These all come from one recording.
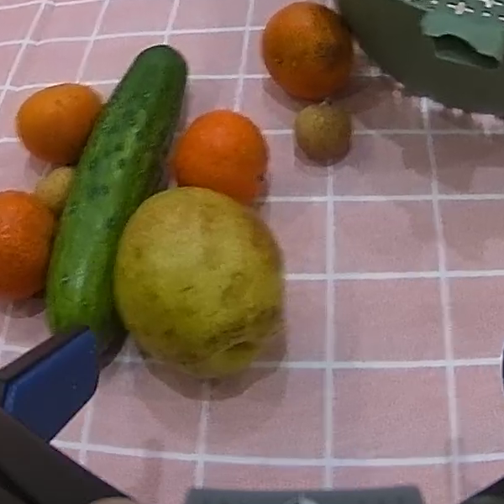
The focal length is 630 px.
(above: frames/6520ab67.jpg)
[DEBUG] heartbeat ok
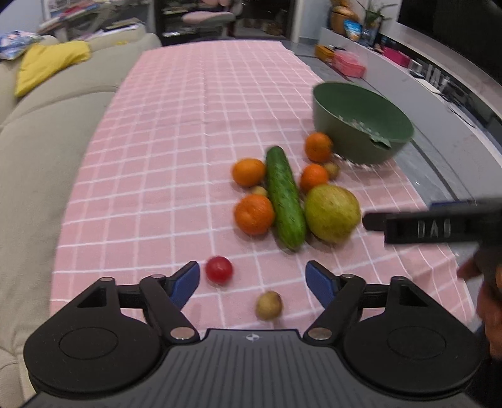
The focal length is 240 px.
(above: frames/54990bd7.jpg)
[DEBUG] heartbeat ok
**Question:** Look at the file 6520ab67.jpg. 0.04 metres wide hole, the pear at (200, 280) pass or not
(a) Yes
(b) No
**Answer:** (b)

